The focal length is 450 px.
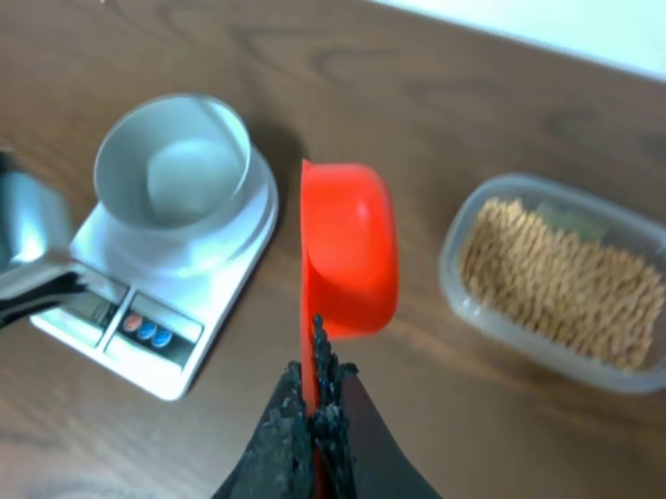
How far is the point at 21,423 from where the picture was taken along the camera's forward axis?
33.9cm

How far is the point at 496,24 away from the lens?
0.478m

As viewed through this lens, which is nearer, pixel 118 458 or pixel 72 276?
pixel 72 276

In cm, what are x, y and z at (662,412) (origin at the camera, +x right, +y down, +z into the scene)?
(23.9, 11.8, 33.9)

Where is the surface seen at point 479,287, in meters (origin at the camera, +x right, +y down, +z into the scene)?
(0.100, 0.026, 0.314)

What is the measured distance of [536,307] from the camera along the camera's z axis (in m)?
0.311

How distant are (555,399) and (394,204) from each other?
0.652 ft

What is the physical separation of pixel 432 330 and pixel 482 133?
199 millimetres

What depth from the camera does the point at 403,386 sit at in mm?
348

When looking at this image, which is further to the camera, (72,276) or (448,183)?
(448,183)

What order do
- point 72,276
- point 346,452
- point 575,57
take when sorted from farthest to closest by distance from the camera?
point 575,57
point 72,276
point 346,452

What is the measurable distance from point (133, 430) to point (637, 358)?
0.360 m

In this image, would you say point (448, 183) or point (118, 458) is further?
point (448, 183)

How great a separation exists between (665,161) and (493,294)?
0.800 feet

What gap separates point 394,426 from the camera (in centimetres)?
33.7

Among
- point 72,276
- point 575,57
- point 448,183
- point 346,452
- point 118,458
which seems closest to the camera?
point 346,452

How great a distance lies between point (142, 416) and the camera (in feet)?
1.116

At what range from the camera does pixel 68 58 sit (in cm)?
48.4

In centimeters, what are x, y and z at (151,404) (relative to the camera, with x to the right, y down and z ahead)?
(-14.2, 12.1, 34.4)

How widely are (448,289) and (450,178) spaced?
0.148 m

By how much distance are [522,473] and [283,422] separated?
0.317 meters

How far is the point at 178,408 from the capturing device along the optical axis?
1.123 feet

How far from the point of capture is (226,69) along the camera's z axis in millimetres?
473
